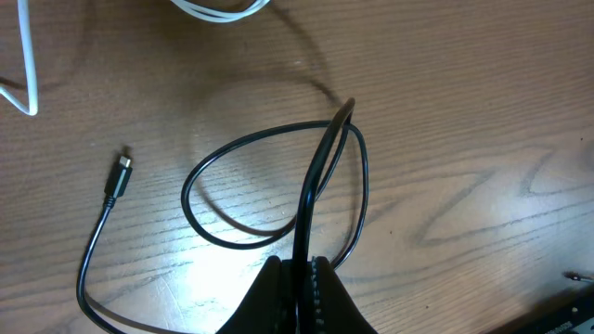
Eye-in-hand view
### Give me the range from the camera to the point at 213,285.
The point at 213,285 is at a depth of 23 centimetres.

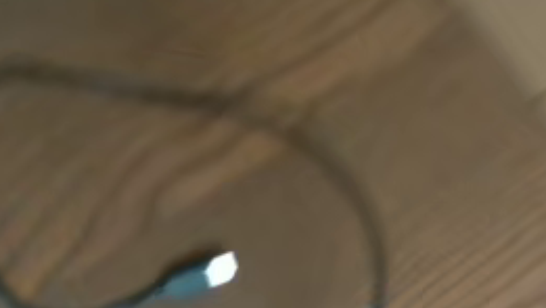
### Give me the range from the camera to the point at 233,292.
The point at 233,292 is at a depth of 40 centimetres.

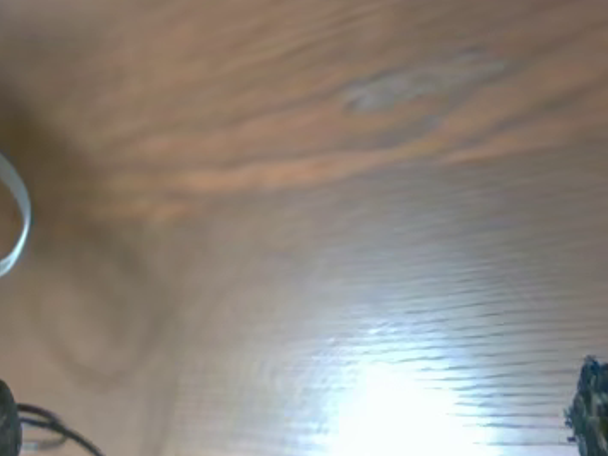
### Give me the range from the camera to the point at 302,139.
The point at 302,139 is at a depth of 32 centimetres.

